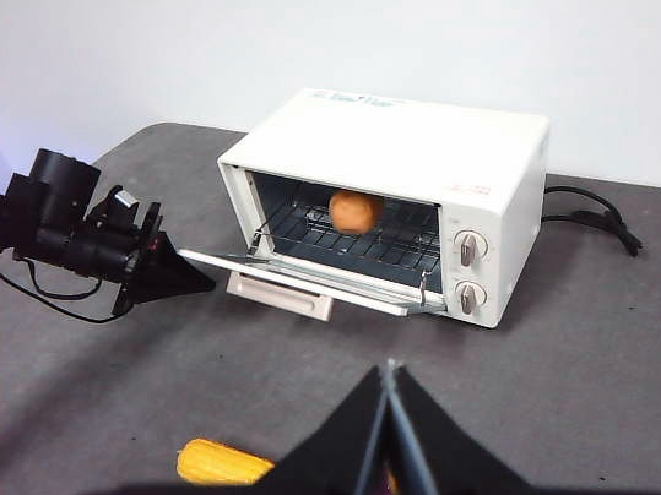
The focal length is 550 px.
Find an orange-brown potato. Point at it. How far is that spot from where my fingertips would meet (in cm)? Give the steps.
Where the fingertips would meet: pixel (391, 378), depth ≈ 13.4 cm
Orange-brown potato: pixel (353, 211), depth ≈ 65.3 cm
Forward = object depth - fingertip depth = 65.3 - 13.4 = 51.9 cm
Right of the fingertips ≈ -4.6 cm
Down from the fingertips ≈ -9.7 cm
Straight-line distance = sqrt(forward^2 + right^2 + down^2) = sqrt(51.9^2 + (-4.6)^2 + (-9.7)^2) = 53.0 cm
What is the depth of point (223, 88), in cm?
109.3
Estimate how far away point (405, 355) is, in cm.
67.9
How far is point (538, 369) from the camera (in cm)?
65.1
